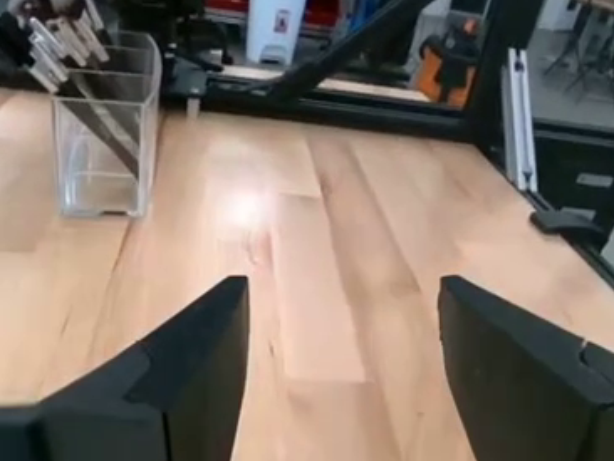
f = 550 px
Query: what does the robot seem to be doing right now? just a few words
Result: hovering open over a table, holding nothing
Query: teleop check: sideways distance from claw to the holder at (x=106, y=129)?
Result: 13.0 cm left
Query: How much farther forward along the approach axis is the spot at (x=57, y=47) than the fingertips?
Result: approximately 21.6 cm
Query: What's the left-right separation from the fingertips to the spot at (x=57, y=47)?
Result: 14.4 cm left
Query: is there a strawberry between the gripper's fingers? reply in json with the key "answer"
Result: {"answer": "no"}
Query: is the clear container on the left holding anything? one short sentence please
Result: yes, it has several long thin items with dark and silvery ends in it.
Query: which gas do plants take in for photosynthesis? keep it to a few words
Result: carbon dioxide
